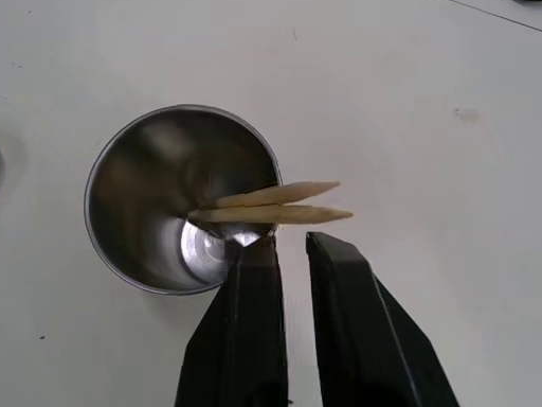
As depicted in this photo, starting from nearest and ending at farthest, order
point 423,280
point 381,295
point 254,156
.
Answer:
point 381,295
point 254,156
point 423,280

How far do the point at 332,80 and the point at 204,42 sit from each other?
0.082m

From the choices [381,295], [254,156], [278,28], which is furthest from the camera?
[278,28]

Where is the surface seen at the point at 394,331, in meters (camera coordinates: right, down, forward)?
(0.019, 0.020, 0.064)

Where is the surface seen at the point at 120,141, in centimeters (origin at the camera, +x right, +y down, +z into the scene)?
(-5.5, -2.3, 15.4)

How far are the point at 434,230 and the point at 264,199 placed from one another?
0.115 meters

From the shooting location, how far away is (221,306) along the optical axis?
0.070 m

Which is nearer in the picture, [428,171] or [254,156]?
[254,156]

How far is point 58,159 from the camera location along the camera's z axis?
234 mm

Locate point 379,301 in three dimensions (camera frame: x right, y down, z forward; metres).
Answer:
(0.018, 0.016, 0.069)

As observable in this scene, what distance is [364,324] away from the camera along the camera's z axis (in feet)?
0.210

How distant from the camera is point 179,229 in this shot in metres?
0.201

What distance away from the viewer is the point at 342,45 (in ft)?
0.817

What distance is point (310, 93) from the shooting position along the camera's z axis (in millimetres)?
238

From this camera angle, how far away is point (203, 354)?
0.208ft

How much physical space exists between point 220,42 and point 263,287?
0.712 ft

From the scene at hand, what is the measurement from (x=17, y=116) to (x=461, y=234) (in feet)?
0.843

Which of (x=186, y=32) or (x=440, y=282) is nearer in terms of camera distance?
(x=440, y=282)

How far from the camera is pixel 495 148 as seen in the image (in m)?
0.226

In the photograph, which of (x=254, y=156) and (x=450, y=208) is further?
(x=450, y=208)

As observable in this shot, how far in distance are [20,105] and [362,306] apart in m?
0.253

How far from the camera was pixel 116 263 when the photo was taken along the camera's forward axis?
15.0cm

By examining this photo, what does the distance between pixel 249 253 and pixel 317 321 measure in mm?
18
